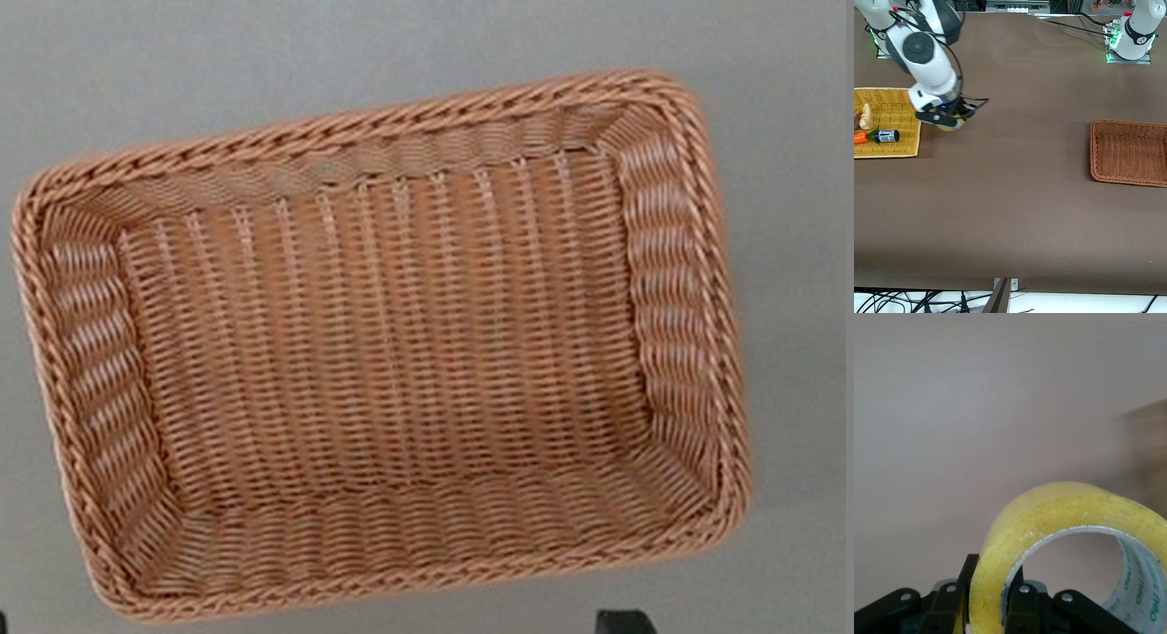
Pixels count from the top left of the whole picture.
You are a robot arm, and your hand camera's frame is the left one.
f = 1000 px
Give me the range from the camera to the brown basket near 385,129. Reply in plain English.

The depth is 47.6 centimetres.

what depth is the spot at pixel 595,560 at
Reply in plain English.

Maybe 51.2 centimetres.

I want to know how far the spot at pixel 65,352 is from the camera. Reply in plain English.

Around 49.6 centimetres.

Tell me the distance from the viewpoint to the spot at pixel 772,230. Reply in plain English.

Looks like 54.5 centimetres.

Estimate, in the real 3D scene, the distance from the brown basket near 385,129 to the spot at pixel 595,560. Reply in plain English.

Roughly 23.9 centimetres.

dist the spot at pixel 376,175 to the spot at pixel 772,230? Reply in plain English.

That's roughly 21.6 centimetres.

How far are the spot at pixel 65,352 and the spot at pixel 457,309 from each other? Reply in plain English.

Close to 20.7 centimetres.

